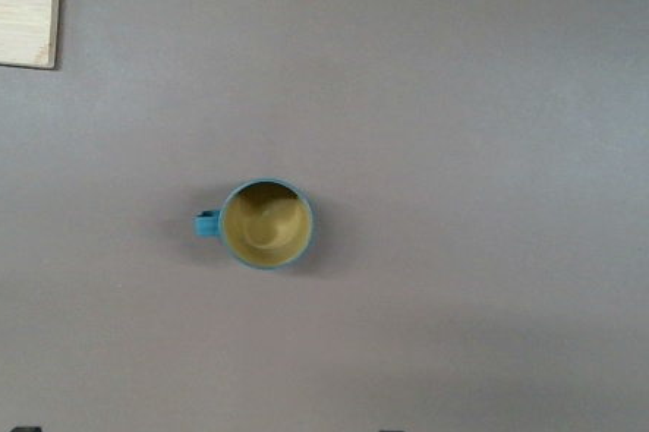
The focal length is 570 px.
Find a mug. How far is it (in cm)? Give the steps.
Location: (265, 220)
Edge pixels: (227, 199), (305, 248)
Span in the image = sqrt((305 - 227)^2 + (248 - 199)^2) = 92 px
Actual span ≈ 9.5 cm
Distance = focal length * actual span / span in the image = 570 * 9.5 / 92 = 58.9 cm
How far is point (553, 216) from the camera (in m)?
0.584
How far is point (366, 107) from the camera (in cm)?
58.0
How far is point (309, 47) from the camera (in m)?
0.574
